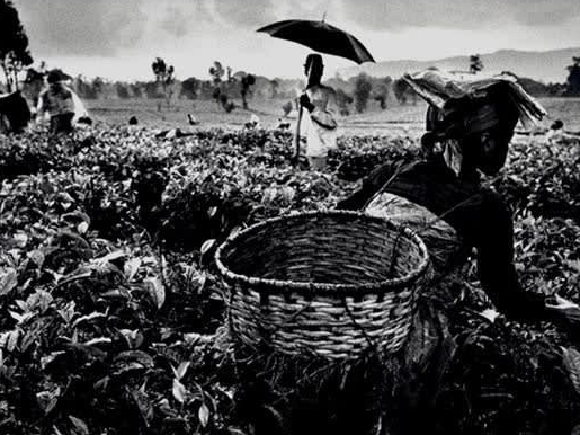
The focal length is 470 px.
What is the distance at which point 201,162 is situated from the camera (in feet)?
14.9

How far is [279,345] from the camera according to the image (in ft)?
4.37

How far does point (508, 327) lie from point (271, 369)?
3.28 ft

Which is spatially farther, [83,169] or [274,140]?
[274,140]

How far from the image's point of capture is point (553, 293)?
6.85ft

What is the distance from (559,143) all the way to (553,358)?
8426 millimetres

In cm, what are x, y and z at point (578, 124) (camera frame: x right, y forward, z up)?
(1752, 2811, 564)

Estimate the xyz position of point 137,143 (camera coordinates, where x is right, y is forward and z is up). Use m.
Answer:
(-2.12, 6.57, 1.03)

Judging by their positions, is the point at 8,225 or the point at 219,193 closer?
the point at 8,225

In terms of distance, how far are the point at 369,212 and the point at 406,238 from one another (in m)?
0.42

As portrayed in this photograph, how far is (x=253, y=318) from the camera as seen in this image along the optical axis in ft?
4.39

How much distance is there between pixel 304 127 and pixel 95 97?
263 ft

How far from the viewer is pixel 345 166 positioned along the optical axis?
33.7 feet

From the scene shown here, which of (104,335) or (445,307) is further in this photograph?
(445,307)

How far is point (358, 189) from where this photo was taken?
2.29 meters

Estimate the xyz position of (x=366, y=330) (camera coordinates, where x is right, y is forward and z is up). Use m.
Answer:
(0.21, 1.30, -0.32)

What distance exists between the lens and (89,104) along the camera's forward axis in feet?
179

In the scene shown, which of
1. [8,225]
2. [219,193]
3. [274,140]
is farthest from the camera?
[274,140]

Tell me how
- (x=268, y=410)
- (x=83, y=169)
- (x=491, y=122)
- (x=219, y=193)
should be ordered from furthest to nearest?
1. (x=83, y=169)
2. (x=219, y=193)
3. (x=491, y=122)
4. (x=268, y=410)

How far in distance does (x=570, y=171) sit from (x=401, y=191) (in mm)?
4408

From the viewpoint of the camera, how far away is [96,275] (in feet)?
6.06

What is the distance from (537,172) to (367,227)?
460 cm

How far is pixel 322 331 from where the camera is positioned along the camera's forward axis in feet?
4.23
